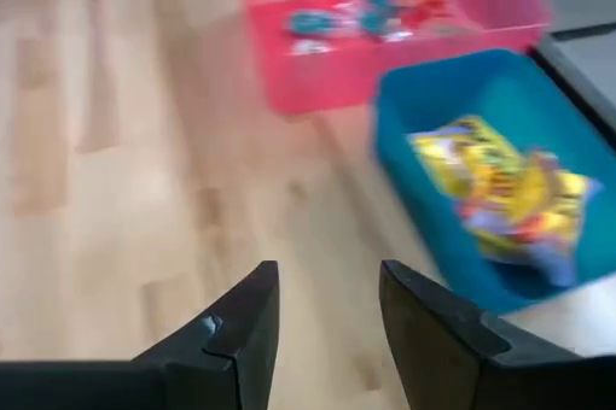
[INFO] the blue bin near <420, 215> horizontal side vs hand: right
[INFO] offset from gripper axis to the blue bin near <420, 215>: 7.1 cm to the right and 4.1 cm down
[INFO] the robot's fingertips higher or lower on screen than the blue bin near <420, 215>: lower
